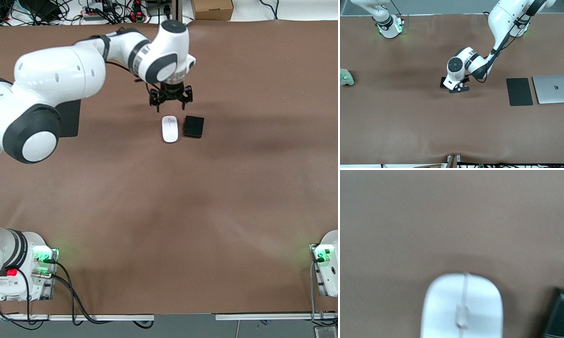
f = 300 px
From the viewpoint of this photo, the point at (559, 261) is 0.204 meters away.
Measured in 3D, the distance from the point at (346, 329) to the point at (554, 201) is 0.189 meters.
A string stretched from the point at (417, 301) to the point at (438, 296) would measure 0.030 meters.
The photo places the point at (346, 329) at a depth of 0.248 meters.
